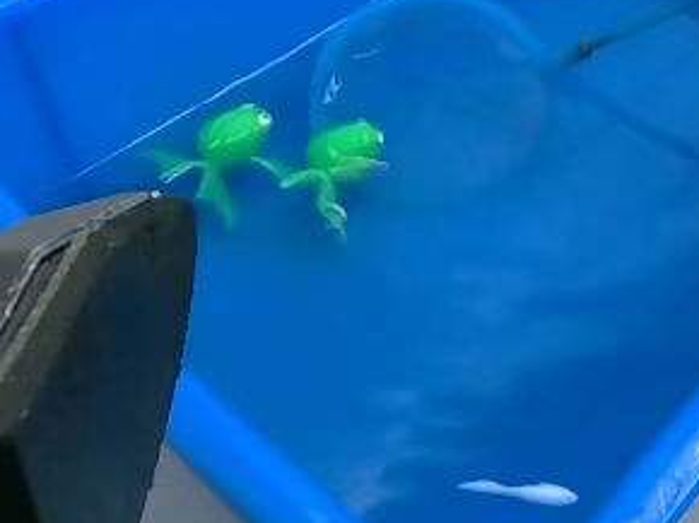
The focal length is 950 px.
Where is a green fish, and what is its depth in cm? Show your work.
Pixel: (343, 153)
Endpoints: (312, 187), (370, 123)
Apparent size = sqrt((370 - 312)^2 + (187 - 123)^2) = 86 px
Physical size ≈ 2.4 cm
Depth = focal length * physical size / apparent size = 950 * 2.4 / 86 = 26.5 cm
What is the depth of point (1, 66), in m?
0.230
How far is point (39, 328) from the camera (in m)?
0.064
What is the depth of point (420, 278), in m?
0.246
